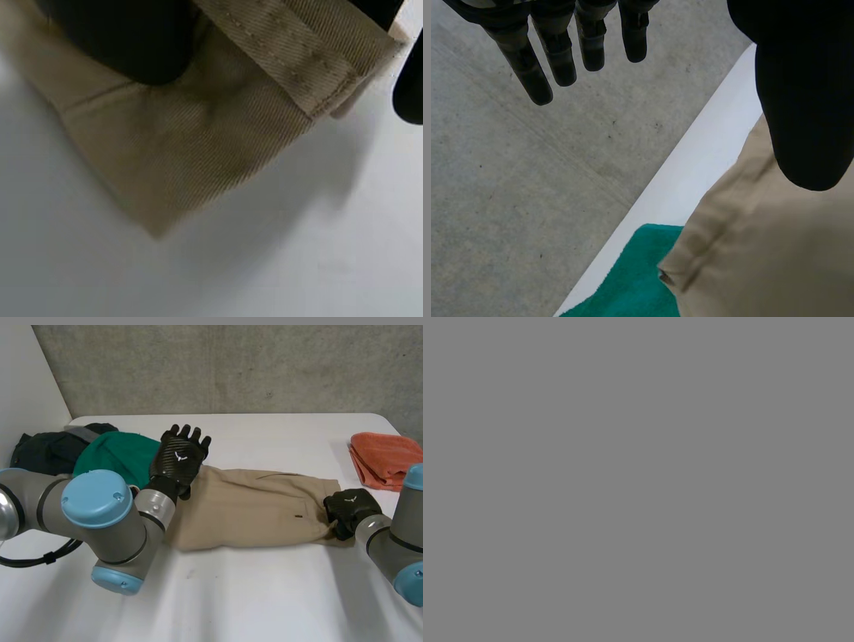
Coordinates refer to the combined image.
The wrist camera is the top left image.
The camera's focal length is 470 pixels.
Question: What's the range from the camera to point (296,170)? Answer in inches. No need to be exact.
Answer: approximately 6 in

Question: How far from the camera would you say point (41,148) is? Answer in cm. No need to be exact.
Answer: approximately 13 cm

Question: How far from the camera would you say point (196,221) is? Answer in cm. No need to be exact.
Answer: approximately 13 cm

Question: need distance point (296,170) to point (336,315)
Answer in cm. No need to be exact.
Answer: approximately 5 cm

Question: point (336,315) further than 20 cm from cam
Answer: nope

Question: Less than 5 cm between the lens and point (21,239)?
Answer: nope

